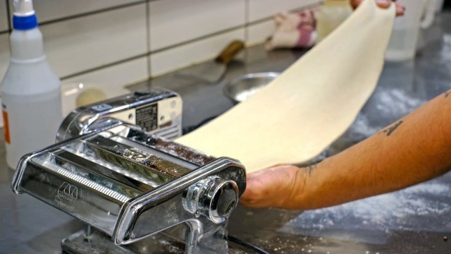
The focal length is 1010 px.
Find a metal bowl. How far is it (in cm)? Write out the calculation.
Pixel: (247, 85)
Edge pixels: (224, 94), (278, 73)
Apparent span = √((278 − 224)² + (94 − 73)²) = 58 px
Actual span ≈ 14.7 cm
Depth = focal length × actual span / apparent span = 1010 × 14.7 / 58 = 256.0 cm
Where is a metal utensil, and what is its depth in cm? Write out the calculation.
Pixel: (213, 65)
Edge pixels: (183, 77), (244, 46)
Apparent span = √((244 − 183)² + (77 − 46)²) = 68 px
Actual span ≈ 18.0 cm
Depth = focal length × actual span / apparent span = 1010 × 18.0 / 68 = 267.4 cm
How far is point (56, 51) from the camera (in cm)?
234.5
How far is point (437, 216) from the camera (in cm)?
202.3
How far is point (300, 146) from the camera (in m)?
2.139
